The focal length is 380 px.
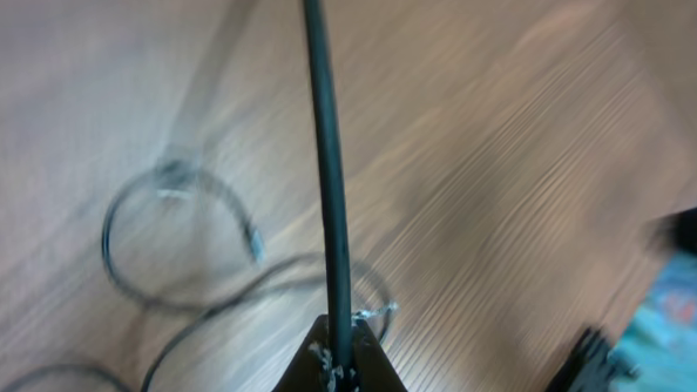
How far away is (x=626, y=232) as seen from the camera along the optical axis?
56.8 centimetres

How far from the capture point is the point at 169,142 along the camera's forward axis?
334 mm

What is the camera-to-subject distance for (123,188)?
316mm

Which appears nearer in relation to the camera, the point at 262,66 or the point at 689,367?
the point at 262,66

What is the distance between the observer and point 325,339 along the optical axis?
78 mm

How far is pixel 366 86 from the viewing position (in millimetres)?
418

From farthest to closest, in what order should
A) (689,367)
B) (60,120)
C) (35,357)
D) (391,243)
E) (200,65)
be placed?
(689,367) > (391,243) > (200,65) > (60,120) > (35,357)

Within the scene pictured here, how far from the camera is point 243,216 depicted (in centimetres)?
35.2

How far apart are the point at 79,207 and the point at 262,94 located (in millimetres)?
184

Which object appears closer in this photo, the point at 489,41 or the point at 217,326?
the point at 217,326

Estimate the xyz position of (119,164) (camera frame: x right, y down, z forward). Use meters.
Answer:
(-0.192, -0.026, 0.317)

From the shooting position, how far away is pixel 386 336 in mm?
395

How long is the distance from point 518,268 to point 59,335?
0.47 m

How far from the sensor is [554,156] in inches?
20.58

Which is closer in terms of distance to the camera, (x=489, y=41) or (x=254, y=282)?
(x=254, y=282)

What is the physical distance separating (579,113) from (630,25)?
0.22 metres

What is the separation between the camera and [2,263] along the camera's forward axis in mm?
279

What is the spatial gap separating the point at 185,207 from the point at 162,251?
1.67 inches

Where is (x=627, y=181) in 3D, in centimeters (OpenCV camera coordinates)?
(42.7, -2.2, 58.2)

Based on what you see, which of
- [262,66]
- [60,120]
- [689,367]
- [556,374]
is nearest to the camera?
[60,120]

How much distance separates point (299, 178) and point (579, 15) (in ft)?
1.68

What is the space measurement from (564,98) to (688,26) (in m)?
0.28

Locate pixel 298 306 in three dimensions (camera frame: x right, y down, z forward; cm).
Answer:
(-4.8, 10.6, 36.2)
